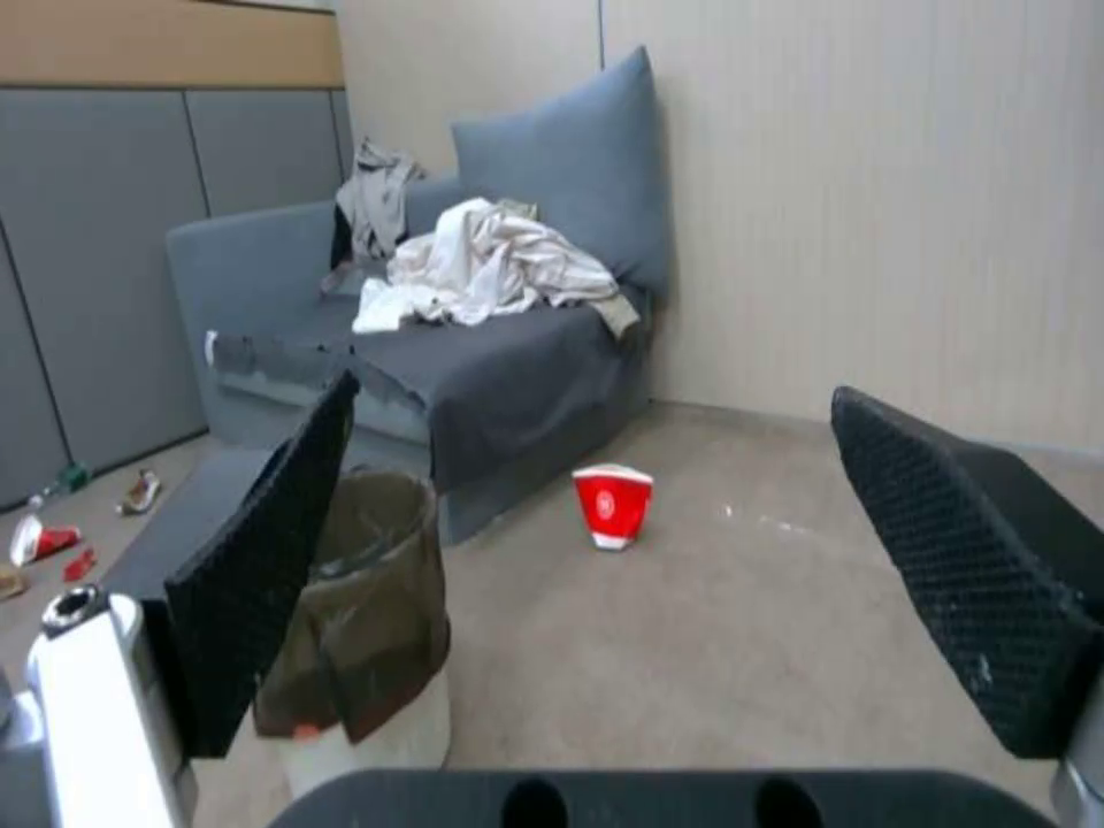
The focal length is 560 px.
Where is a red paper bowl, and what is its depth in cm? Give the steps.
Pixel: (615, 492)
Endpoints: (584, 513), (650, 495)
Size in pixels = sqrt((650 - 584)^2 + (513 - 495)^2) = 68 px
Physical size: about 12.5 cm
Distance = focal length * physical size / size in pixels = 560 * 12.5 / 68 = 102.9 cm
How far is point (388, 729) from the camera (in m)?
0.591
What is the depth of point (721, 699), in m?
0.699
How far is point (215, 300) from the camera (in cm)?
183.8
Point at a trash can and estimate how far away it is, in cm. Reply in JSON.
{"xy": [354, 688], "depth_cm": 55.5}
